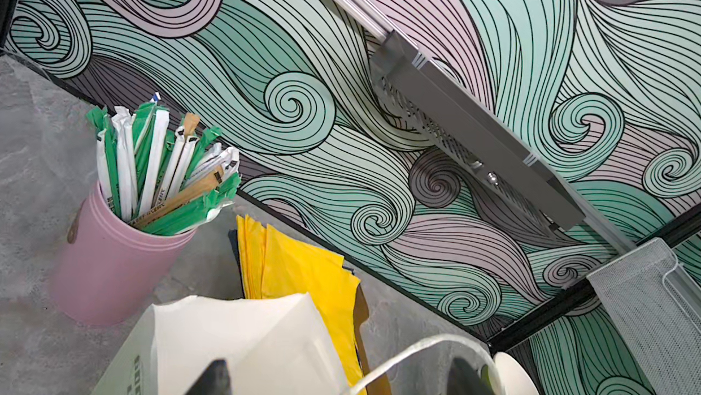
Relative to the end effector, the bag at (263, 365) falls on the left.
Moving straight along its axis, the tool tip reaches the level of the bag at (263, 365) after 11.0 centimeters.
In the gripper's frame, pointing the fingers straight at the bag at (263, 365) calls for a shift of 4.9 centimeters left and 14.5 centimeters down.
